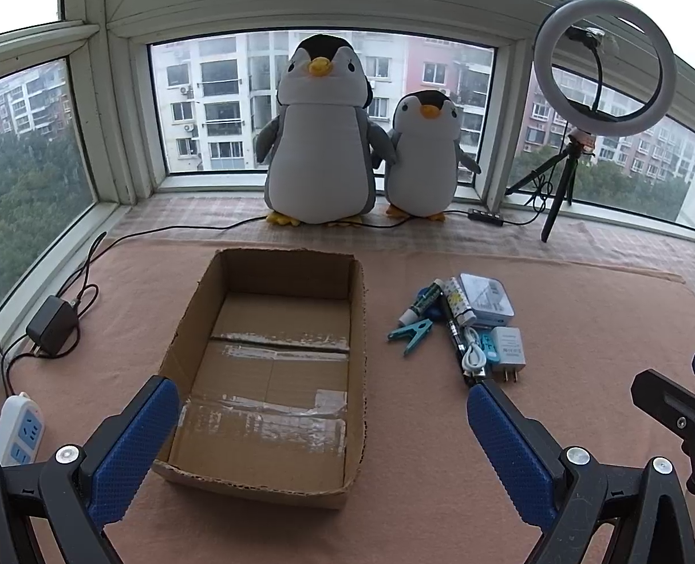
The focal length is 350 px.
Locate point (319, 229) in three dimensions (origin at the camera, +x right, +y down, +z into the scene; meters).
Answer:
(-0.044, -0.085, 0.562)

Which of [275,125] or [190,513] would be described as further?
[275,125]

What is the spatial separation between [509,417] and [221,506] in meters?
0.26

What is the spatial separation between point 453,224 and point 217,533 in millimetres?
569

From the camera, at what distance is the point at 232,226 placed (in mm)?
555

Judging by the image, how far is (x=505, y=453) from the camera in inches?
3.27

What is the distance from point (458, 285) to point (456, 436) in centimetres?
18.9

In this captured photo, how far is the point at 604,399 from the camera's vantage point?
32.7cm

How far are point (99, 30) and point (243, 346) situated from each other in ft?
1.92

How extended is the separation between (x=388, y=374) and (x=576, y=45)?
1.991ft

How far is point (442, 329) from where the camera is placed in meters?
0.41

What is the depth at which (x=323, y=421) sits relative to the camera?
304mm

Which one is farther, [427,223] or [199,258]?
[427,223]

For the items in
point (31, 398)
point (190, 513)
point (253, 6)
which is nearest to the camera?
point (190, 513)

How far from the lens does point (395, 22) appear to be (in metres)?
0.45

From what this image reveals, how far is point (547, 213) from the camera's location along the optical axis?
665 mm

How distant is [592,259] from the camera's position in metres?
0.55

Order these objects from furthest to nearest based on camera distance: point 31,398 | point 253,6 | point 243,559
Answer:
1. point 253,6
2. point 31,398
3. point 243,559

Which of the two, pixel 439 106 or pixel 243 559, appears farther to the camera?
pixel 439 106

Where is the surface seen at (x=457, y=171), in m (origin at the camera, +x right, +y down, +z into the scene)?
(0.185, -0.183, 0.550)

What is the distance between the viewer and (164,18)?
39.5 cm

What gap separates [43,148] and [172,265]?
0.32 metres

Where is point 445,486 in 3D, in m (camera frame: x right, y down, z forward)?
(0.088, 0.179, 0.265)
